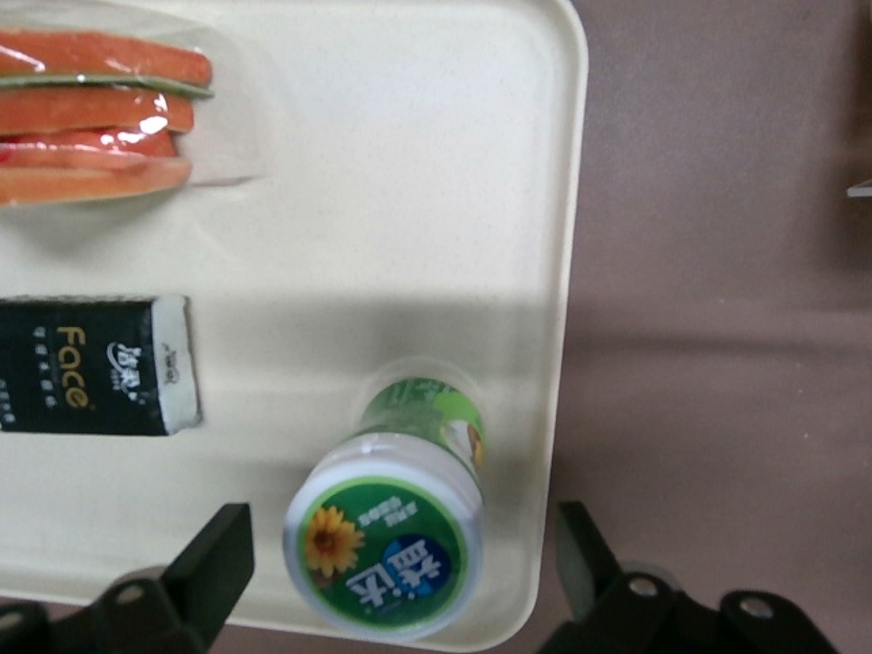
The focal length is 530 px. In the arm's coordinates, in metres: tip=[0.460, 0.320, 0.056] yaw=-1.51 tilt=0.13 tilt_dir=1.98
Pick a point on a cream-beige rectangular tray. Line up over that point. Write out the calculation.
Cream-beige rectangular tray: pixel (401, 230)
Where the gripper would land: (409, 508)
Offset right in the image ≈ -0.012 m
Offset up in the image ≈ 0.081 m
Image right, in the arm's axes = (cos(yaw), sin(yaw)) = (cos(-1.51), sin(-1.51)) = (0.061, -0.998)
Image up, in the arm's axes = (-sin(yaw), cos(yaw)) = (0.998, 0.061)
Move = offset right · image right + offset up · image up = -0.012 · (0.061, -0.998) + 0.081 · (0.998, 0.061) = (0.080, 0.017) m
Goal = tip + move = (0.460, 0.320) + (0.080, 0.017) = (0.540, 0.337) m
Distance to move = √(0.080² + 0.017²) = 0.082 m
Lined up before moving (within 0.02 m)? 0.082 ≥ 0.02, so no
